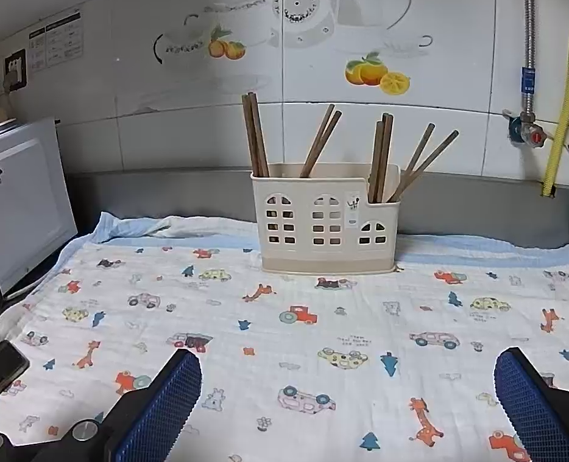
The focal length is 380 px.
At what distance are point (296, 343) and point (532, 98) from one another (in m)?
0.49

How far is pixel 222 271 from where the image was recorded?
1.808ft

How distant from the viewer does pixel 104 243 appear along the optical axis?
66.0cm

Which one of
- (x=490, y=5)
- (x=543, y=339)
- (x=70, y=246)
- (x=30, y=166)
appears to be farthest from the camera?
(x=70, y=246)

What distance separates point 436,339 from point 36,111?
0.89m

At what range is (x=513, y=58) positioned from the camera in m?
0.46

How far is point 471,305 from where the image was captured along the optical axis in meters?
0.43

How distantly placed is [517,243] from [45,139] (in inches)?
34.40

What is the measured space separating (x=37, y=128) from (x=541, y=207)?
2.958 feet

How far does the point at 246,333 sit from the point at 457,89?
0.47 m

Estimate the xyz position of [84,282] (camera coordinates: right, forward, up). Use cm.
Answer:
(-32.6, 54.2, -7.7)

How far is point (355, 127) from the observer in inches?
22.68

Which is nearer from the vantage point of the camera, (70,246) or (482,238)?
(482,238)

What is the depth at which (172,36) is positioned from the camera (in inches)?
22.41

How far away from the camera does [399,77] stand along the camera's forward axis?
1.726 feet

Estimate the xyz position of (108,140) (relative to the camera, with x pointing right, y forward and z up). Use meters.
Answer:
(-0.359, 0.680, 0.180)

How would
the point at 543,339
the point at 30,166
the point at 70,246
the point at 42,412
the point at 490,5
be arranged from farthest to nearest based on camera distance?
the point at 70,246 → the point at 30,166 → the point at 490,5 → the point at 543,339 → the point at 42,412

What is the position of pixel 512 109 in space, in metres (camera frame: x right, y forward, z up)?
(0.357, 0.499, 0.202)

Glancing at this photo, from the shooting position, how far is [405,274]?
1.673ft

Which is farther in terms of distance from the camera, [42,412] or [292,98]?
[292,98]

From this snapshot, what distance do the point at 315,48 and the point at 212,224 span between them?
0.34 meters

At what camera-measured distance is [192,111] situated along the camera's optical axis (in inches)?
24.43

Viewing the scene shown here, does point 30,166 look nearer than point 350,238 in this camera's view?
No
